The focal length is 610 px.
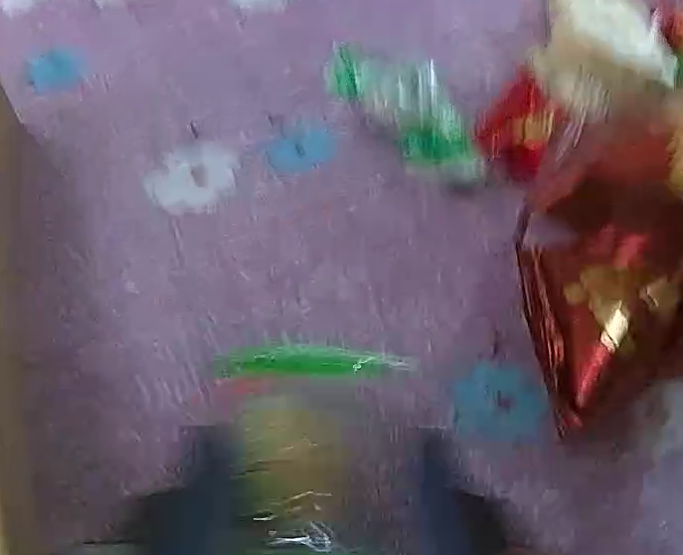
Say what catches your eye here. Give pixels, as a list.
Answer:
- clear green-ended candy (296, 455)

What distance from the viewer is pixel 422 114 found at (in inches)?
6.49

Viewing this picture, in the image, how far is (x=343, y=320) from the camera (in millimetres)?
149

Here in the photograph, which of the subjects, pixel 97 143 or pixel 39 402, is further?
pixel 97 143

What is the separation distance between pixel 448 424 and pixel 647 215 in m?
0.064

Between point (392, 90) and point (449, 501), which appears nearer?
point (449, 501)

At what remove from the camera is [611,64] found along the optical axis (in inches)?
6.31

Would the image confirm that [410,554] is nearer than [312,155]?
Yes

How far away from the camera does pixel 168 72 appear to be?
0.197 m

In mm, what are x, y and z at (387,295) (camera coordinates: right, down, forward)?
(11, 5, 152)

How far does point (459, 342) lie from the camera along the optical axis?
14.5 centimetres

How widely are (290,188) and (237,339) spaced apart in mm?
47

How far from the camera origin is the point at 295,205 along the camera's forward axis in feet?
0.547

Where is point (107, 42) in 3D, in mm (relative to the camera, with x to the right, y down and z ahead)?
(-88, -89, 207)

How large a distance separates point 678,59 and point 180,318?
173mm

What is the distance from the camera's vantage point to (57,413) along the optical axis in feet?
0.450

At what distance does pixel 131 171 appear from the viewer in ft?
0.575

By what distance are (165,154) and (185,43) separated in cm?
5.4
